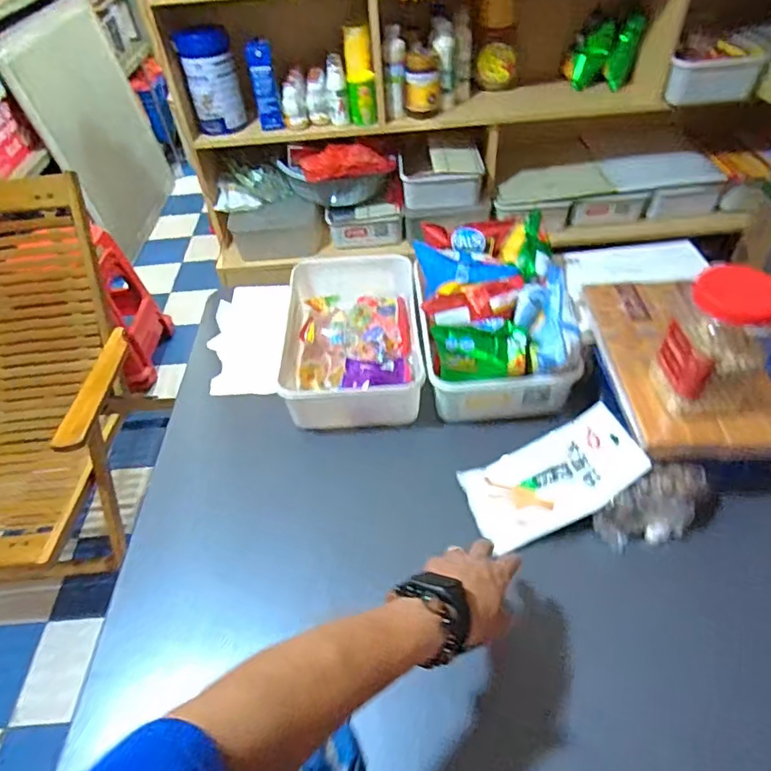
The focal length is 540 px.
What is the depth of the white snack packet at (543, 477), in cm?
72.0
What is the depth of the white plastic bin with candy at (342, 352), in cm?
91.0
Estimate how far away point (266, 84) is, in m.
1.35
